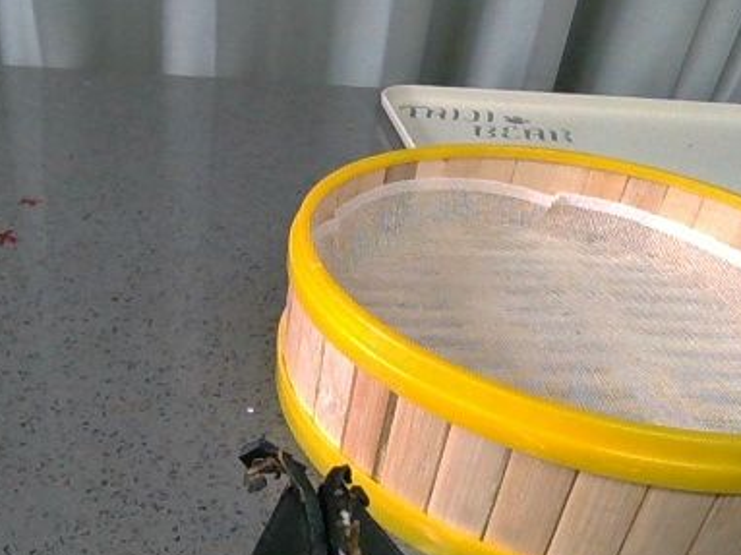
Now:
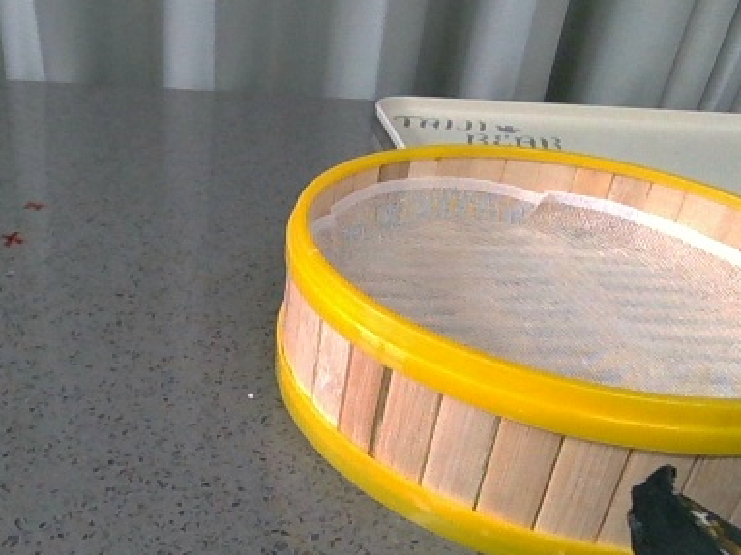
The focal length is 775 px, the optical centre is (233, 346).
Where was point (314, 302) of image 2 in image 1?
[316, 318]
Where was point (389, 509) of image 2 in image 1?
[393, 535]
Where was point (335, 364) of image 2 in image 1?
[338, 384]
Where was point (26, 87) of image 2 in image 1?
[22, 74]
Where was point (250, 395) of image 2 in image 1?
[249, 409]
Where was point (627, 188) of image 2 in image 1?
[642, 191]
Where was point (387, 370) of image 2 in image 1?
[393, 395]
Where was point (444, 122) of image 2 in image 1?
[450, 112]
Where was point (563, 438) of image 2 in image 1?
[577, 472]
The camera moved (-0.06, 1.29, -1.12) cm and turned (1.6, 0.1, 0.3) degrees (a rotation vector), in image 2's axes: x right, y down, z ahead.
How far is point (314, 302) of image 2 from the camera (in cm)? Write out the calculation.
Match in image 1: (316, 318)
Lens distortion: small
Corrected for the turn = (316, 318) rotated by (-1.6, -0.1, -0.3) degrees = (314, 339)
Shift in y = 339 - 302 = 37 px
Pixels from centre = 339 - 346 = -7 px
Depth = (focal length · move down - pixels from centre · move ahead) / shift = (775 · 1.29 - (-7) · (-1.12)) / 37 = (999.75 - 7.84) / 37 = 991.91 / 37 = 26.8 cm
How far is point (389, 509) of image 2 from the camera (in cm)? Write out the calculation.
Match in image 1: (393, 535)
Lens distortion: small
Corrected for the turn = (393, 535) rotated by (-1.6, -0.1, -0.3) degrees = (394, 557)
Shift in y = 557 - 509 = 48 px
Pixels from centre = 557 - 346 = 211 px
Depth = (focal length · move down - pixels from centre · move ahead) / shift = (775 · 1.29 - 211 · (-1.12)) / 48 = (999.75 - (-236.32)) / 48 = 1236.07 / 48 = 25.8 cm
